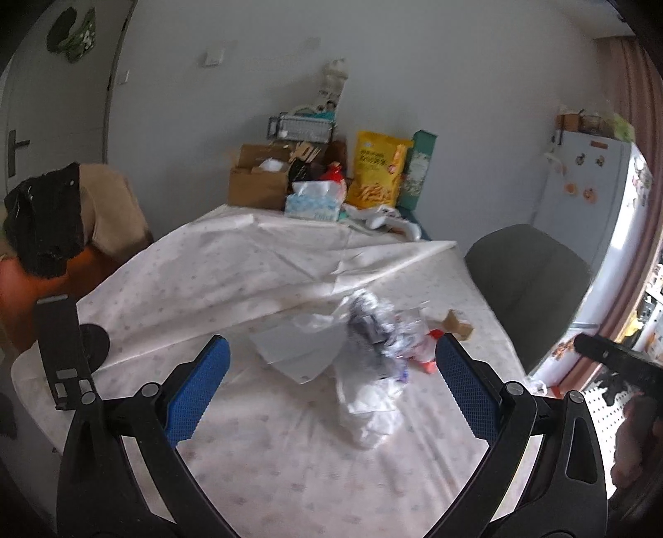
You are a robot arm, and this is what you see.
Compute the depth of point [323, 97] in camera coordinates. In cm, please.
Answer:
roughly 86 cm
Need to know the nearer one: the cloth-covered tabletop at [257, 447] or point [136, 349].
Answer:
the cloth-covered tabletop at [257, 447]
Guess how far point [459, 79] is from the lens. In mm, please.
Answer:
roughly 809 mm
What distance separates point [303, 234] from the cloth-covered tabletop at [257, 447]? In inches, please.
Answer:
roughly 18 in
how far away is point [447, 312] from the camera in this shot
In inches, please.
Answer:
roughly 16 in
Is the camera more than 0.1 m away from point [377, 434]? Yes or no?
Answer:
yes
